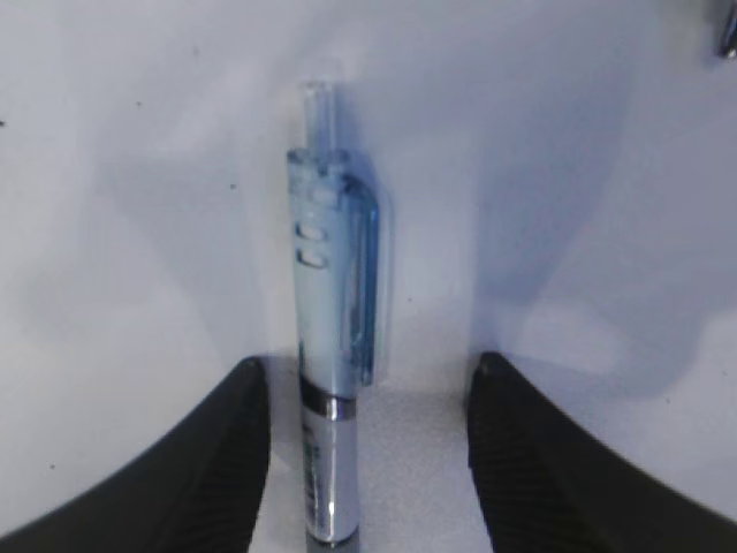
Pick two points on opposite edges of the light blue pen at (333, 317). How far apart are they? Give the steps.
Real size ≈ 1.5 cm
Endpoints: (297, 319), (374, 315)
Apparent size = √((374 − 297)² + (319 − 315)²) = 77 px
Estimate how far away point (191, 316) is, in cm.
11.5
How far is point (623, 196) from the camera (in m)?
0.103
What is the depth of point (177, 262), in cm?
11.0
